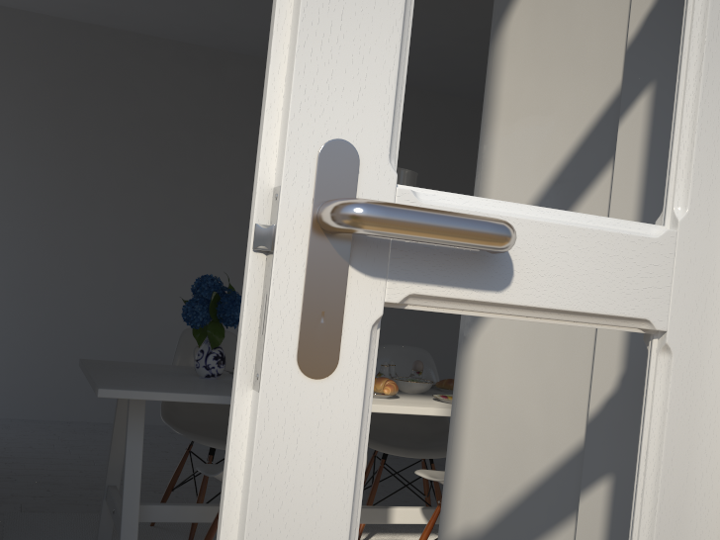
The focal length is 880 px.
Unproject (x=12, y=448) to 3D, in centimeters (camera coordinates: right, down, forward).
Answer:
(-186, 95, 464)

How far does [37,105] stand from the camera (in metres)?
5.56

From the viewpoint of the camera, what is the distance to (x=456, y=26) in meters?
4.99

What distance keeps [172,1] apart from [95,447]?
2580 millimetres

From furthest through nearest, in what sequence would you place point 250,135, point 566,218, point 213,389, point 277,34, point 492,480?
1. point 250,135
2. point 213,389
3. point 492,480
4. point 566,218
5. point 277,34

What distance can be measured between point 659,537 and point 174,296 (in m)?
5.19

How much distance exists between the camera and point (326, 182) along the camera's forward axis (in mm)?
794

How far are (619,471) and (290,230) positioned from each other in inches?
27.9

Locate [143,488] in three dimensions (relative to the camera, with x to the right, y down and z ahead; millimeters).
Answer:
(-1015, 1024, 4076)

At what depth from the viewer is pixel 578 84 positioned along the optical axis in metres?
1.52

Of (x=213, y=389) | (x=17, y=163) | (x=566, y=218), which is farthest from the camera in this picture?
(x=17, y=163)

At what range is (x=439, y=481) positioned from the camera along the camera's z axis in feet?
9.06

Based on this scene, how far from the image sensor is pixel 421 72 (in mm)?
6056

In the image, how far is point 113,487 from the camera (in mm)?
3092

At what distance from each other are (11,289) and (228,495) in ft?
16.9

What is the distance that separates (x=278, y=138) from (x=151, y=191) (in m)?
5.21

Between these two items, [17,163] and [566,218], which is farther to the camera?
[17,163]

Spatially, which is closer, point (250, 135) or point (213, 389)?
point (213, 389)

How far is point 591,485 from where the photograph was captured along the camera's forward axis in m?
1.30

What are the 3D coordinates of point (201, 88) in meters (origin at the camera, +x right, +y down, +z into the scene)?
(-1.07, -1.22, 5.94)

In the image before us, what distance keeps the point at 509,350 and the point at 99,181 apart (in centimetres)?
459

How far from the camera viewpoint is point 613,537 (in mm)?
1240

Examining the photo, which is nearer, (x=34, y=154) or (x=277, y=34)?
(x=277, y=34)
